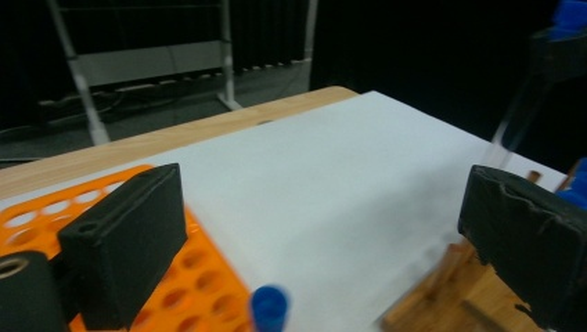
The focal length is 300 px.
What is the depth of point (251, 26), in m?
2.252
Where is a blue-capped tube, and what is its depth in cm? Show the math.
Position in the image: (269, 307)
Opposite edges: (251, 308), (288, 308)
Size in the image = 288 - 251 = 37 px
Actual size: about 1.5 cm
Distance = focal length * actual size / size in the image = 300 * 1.5 / 37 = 12.2 cm
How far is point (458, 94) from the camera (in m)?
0.929
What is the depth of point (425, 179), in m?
0.388
